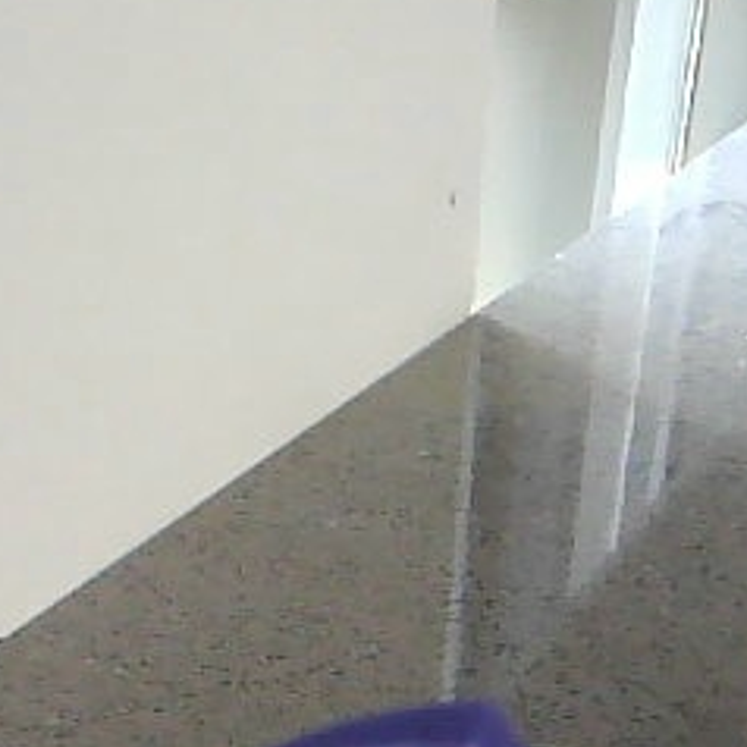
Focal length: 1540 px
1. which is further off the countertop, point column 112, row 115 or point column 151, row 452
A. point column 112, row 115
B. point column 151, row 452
A. point column 112, row 115
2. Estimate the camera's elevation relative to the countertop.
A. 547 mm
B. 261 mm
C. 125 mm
B. 261 mm
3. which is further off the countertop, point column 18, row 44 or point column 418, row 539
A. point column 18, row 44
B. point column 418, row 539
A. point column 18, row 44
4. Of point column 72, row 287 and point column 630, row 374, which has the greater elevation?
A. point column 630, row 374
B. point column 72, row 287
B. point column 72, row 287
